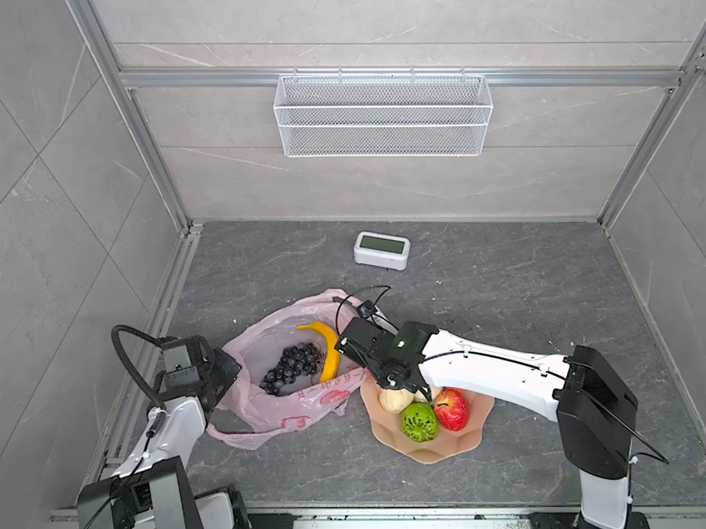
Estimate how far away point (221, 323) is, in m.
1.021
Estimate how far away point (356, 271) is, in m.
1.120
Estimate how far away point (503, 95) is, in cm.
98.9
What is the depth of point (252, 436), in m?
0.832
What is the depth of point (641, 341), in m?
0.999
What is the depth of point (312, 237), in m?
1.199
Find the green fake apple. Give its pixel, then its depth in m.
(420, 422), 0.807 m
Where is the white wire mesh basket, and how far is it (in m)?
(342, 120), 1.026 m
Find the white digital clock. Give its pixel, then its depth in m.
(371, 249), 1.108 m
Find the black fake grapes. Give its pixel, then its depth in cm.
(298, 361), 90.6 cm
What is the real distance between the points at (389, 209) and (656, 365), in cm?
73.6
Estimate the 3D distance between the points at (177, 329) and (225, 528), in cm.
50.9
